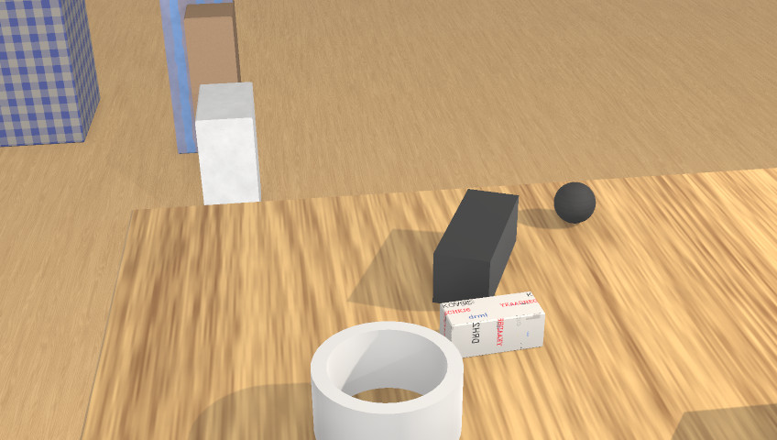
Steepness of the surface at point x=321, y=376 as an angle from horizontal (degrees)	0°
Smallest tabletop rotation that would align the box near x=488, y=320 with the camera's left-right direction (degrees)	13°
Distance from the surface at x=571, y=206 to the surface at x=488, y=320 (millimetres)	203 mm
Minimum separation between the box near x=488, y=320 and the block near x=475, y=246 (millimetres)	24 mm
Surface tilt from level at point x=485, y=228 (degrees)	0°
